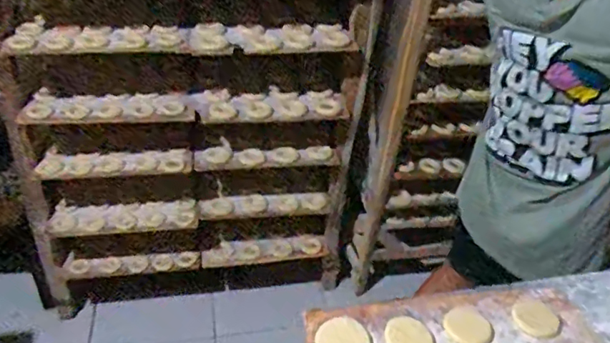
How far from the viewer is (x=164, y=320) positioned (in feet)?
5.75

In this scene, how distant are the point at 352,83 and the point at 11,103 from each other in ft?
2.91

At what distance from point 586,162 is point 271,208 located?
96.8cm

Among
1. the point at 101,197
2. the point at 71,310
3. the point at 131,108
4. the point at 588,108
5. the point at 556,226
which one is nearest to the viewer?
the point at 588,108

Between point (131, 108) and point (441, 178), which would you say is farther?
point (441, 178)

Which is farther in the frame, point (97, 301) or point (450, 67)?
point (97, 301)

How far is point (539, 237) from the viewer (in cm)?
105.0

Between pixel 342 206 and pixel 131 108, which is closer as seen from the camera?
pixel 131 108

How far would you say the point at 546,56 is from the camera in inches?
33.29

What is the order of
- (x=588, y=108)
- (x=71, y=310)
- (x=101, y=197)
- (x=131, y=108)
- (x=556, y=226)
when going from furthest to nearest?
(x=71, y=310) > (x=101, y=197) > (x=131, y=108) > (x=556, y=226) > (x=588, y=108)

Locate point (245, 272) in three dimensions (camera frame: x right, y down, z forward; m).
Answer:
(-0.195, 0.334, 1.759)

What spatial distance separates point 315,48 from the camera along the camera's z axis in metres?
1.42

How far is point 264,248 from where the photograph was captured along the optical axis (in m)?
1.73

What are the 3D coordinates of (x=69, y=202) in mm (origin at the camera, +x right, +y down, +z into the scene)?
(-663, 87, 1511)

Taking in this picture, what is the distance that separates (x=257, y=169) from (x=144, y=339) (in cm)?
70.0

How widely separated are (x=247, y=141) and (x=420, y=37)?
56.4 centimetres

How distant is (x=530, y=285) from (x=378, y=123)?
0.81 meters

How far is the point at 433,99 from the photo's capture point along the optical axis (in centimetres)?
152.4

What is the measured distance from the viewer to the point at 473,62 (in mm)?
1473

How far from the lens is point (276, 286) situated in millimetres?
1802

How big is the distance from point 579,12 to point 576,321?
0.47 m

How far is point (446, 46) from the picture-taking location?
1420 millimetres

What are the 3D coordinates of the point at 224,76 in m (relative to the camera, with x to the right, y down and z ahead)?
(-0.211, -0.248, 1.381)
